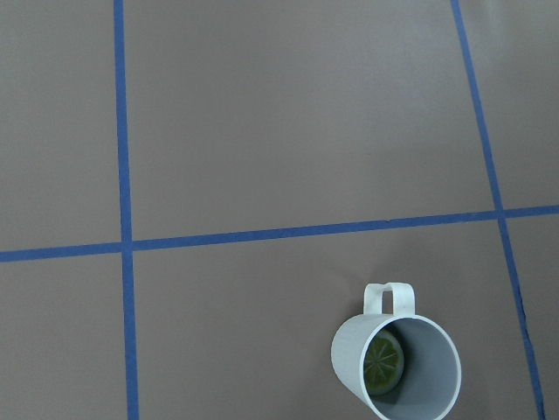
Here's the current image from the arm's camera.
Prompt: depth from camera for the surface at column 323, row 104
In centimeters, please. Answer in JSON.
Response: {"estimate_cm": 44.9}

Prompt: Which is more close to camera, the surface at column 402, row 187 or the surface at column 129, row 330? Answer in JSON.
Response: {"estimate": "surface at column 129, row 330"}

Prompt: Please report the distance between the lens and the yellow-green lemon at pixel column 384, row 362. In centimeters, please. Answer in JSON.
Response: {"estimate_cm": 38.7}

